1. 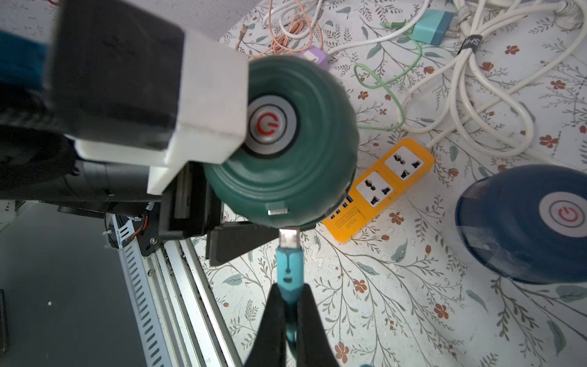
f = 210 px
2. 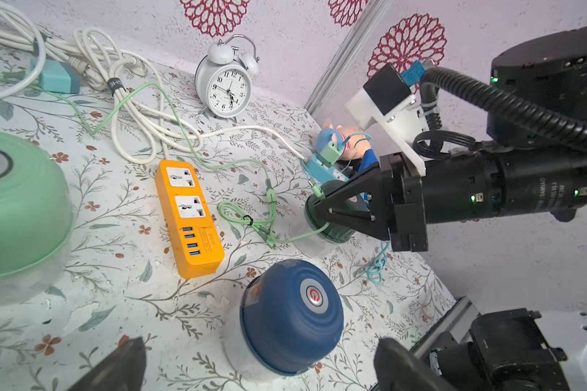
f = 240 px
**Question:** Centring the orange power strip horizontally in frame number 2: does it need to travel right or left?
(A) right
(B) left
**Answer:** (A)

